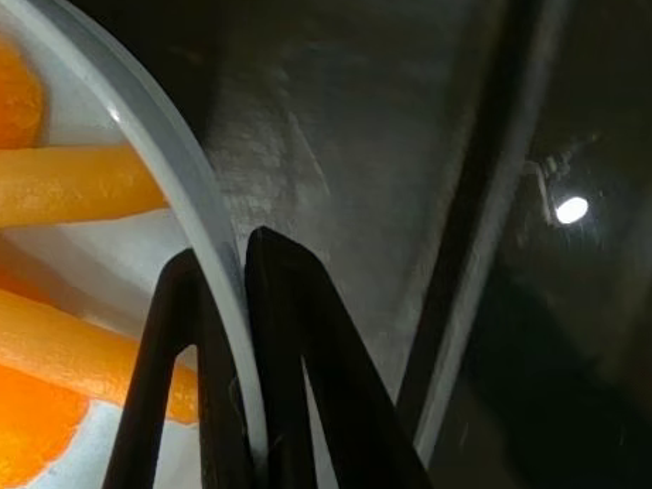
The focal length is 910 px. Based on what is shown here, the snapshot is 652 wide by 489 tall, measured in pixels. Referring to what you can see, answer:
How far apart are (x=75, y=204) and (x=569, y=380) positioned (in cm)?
12.6

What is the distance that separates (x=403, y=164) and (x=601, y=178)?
40mm

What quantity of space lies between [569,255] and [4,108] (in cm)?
11.9

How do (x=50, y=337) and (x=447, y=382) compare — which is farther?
(x=447, y=382)

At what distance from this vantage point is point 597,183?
193mm

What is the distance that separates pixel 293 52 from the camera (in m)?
0.17

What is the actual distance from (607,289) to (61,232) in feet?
0.39

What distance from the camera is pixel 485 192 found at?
0.19 m

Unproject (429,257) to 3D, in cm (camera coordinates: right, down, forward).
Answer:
(2.0, 0.3, 19.2)

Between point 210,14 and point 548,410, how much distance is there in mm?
114

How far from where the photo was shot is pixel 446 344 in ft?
0.63

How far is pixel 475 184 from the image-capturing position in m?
0.19

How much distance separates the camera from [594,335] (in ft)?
0.68

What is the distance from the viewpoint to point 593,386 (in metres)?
0.21

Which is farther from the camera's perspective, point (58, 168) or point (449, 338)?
point (449, 338)

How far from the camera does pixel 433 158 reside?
0.18m

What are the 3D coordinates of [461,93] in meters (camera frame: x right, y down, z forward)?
(0.024, -0.028, 0.180)

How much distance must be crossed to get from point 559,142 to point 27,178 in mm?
108

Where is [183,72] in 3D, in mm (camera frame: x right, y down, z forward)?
(-27, -32, 170)

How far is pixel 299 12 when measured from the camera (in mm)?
170

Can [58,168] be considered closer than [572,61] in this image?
Yes
